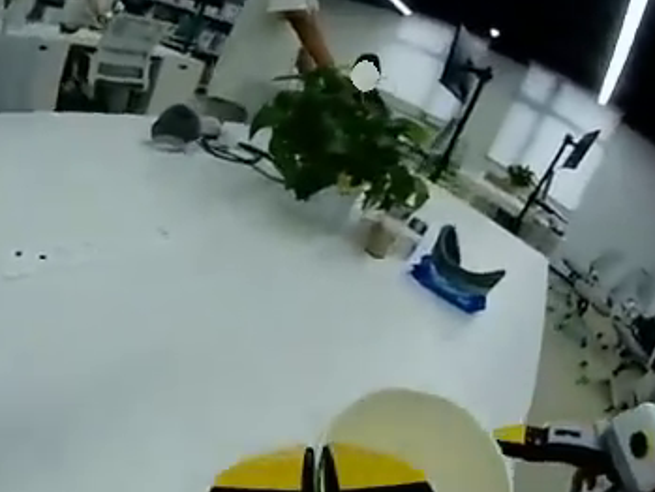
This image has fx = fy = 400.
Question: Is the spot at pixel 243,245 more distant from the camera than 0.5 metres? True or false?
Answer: True.

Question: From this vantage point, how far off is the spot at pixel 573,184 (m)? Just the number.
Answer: 4.73

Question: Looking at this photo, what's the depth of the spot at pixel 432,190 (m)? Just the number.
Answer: 1.81

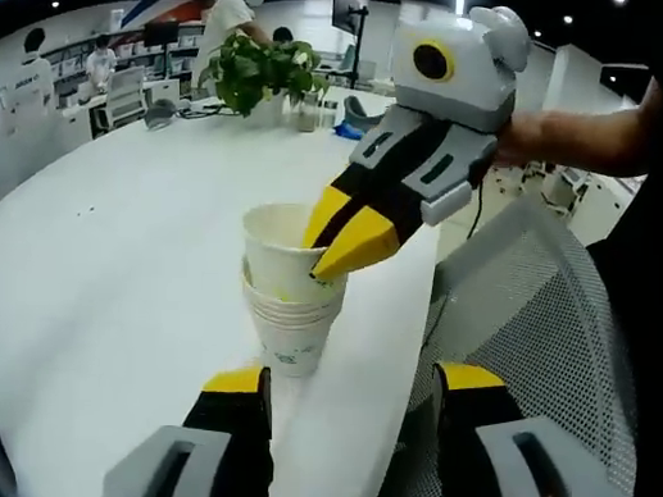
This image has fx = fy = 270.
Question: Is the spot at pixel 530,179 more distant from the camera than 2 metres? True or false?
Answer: True.

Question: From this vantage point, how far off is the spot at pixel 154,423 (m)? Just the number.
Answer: 0.16

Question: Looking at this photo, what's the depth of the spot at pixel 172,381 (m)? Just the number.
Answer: 0.20

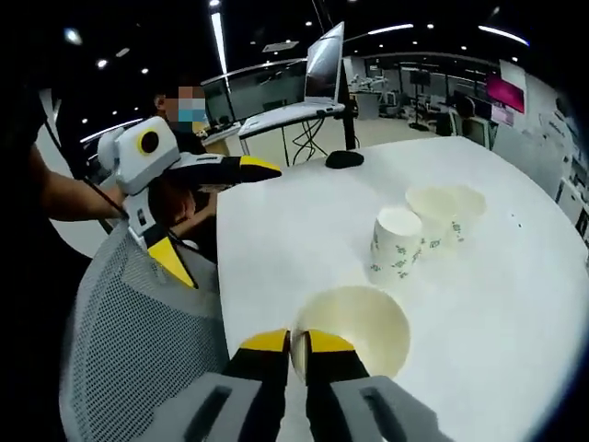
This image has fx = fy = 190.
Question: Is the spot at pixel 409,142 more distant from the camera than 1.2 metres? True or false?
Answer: False.

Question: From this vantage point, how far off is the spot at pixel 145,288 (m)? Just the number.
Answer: 0.18

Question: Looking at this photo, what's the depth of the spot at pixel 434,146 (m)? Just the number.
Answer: 0.53

